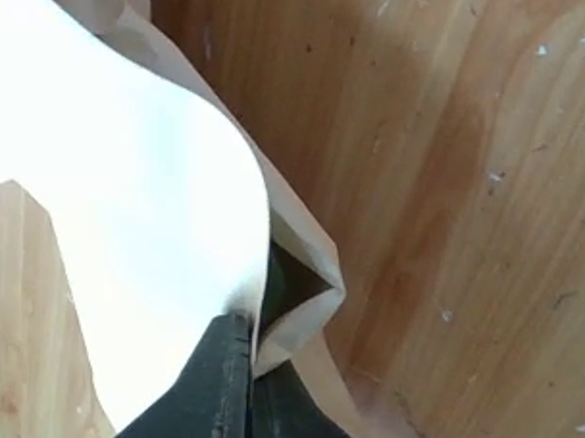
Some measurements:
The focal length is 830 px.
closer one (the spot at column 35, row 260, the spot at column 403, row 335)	the spot at column 403, row 335
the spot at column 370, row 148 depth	8 in
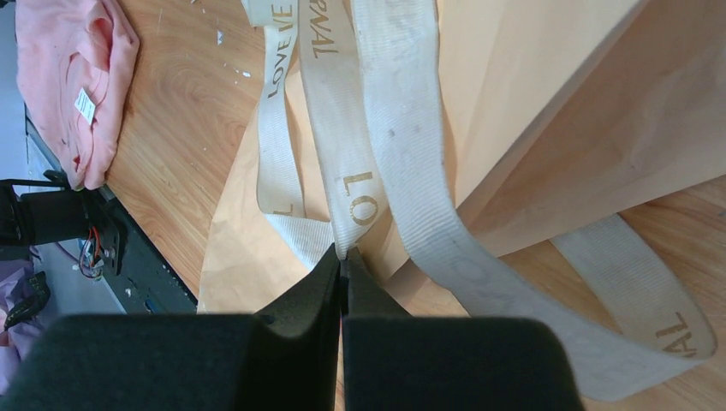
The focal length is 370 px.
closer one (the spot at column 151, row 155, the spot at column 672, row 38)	the spot at column 672, row 38
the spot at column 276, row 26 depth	7 in
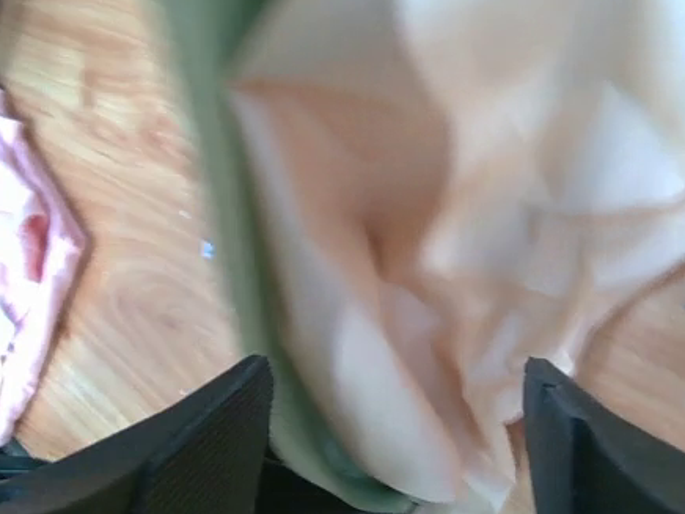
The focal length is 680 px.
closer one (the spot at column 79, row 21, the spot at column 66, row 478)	the spot at column 66, row 478
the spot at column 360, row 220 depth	9 in
